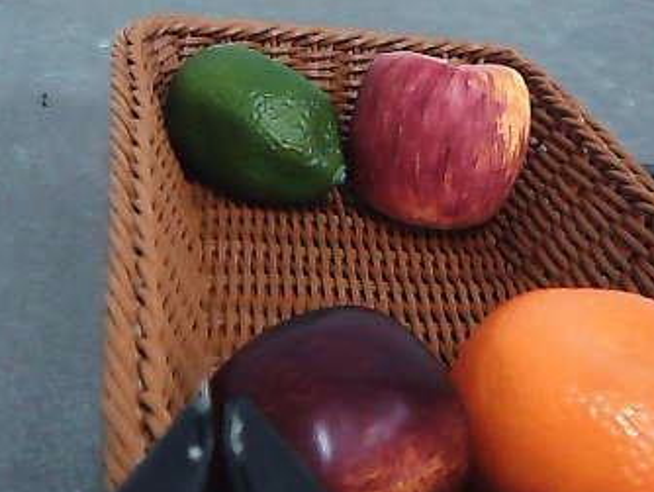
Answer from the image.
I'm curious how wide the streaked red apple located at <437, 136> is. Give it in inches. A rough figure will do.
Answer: ~3in.
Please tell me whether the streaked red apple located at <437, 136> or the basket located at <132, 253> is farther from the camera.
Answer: The streaked red apple.
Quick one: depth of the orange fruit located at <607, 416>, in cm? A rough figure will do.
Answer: ~21cm.
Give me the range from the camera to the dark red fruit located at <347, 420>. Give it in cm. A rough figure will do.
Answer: ~20cm.
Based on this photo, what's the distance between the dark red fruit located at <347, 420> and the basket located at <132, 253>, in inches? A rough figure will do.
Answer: ~3in.
